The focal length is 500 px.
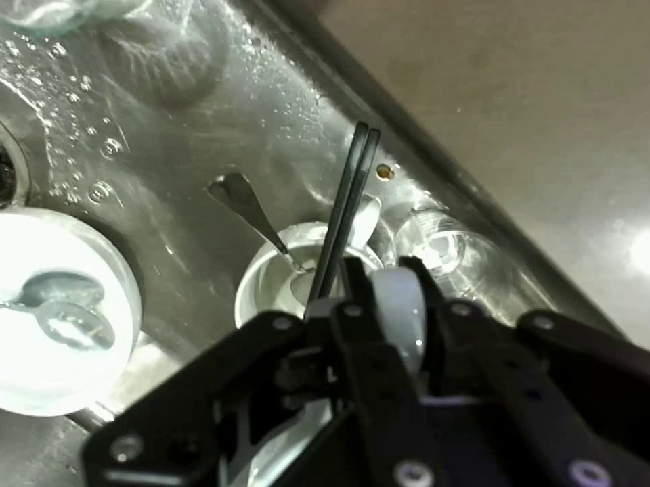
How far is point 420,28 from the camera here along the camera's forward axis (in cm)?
32.5

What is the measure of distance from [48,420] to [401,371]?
1.469 feet

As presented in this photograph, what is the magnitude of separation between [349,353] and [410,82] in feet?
0.907

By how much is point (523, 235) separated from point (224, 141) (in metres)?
0.236

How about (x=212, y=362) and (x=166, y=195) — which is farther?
(x=166, y=195)

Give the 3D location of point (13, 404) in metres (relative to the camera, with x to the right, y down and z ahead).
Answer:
(-0.247, 0.128, 0.379)

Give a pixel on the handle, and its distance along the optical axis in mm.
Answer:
(401,315), 139 mm

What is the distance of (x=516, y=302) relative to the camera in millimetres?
407

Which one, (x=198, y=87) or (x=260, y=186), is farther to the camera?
(x=260, y=186)

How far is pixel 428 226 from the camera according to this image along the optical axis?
39.0 centimetres

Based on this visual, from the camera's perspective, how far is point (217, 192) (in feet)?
1.286

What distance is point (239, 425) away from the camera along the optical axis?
104 mm

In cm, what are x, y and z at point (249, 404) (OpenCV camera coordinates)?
(-1.7, 3.5, 10.7)

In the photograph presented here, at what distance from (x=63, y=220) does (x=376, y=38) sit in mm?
260

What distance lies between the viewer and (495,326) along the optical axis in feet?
0.403

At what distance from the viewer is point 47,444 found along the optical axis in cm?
42.0

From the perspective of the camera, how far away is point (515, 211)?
0.372 m
